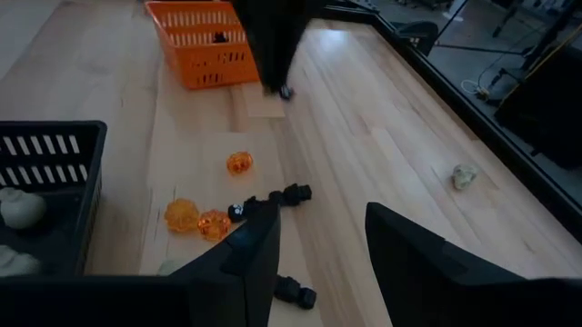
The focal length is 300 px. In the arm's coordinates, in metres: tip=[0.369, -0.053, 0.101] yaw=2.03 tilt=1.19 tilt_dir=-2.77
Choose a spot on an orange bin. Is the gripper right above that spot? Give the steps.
Orange bin: at (209, 64)
Where the gripper would land: (275, 323)
Offset right in the image: about -0.090 m
Offset up in the image: about 0.236 m
Image right, in the arm's axes = (cos(yaw), sin(yaw)) = (cos(2.03), sin(2.03)) = (-0.443, 0.896)
Image up, in the arm's axes = (-sin(yaw), cos(yaw)) = (-0.896, -0.443)
Move = offset right * image right + offset up * image up = -0.090 * (-0.443, 0.896) + 0.236 * (-0.896, -0.443) = (-0.172, -0.185) m
Goal = tip + move = (0.369, -0.053) + (-0.172, -0.185) = (0.197, -0.238) m
Distance to move = sqrt((-0.172)^2 + (-0.185)^2) = 0.253 m
Lined up (within 0.02 m)? 0.253 >= 0.02, so no
